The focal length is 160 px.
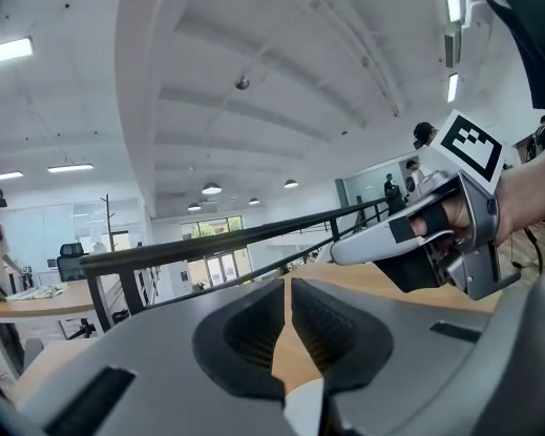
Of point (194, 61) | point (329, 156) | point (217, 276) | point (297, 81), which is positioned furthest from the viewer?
point (217, 276)

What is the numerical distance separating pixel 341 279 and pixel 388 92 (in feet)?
13.853

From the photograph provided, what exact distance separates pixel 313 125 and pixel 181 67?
3872mm

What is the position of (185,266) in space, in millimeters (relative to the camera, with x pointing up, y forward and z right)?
(-2253, 6824, -3964)

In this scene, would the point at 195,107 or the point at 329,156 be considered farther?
the point at 329,156

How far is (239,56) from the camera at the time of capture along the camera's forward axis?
1791 millimetres

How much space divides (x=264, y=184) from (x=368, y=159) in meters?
4.447

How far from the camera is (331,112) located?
12.107 feet

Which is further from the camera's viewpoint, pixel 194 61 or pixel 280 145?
pixel 280 145

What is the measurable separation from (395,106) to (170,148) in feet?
20.575

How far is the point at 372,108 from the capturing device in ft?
11.300

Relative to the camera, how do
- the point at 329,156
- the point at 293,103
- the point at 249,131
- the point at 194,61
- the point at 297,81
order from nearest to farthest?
the point at 194,61 → the point at 297,81 → the point at 293,103 → the point at 249,131 → the point at 329,156

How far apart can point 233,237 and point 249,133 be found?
420.1cm

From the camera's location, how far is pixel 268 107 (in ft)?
10.849

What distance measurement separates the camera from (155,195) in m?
6.012

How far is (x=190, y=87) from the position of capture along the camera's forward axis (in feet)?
7.470

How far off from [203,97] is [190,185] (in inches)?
172.63

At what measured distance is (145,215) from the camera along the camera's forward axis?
413.1 cm

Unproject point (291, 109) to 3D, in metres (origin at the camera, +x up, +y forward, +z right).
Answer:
(2.751, 3.477, 0.445)

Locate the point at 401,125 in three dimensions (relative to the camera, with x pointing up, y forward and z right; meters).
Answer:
(2.771, 3.472, 3.958)

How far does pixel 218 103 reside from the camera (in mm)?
2814

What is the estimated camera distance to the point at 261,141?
15.144 ft

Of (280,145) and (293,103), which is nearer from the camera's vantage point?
(293,103)
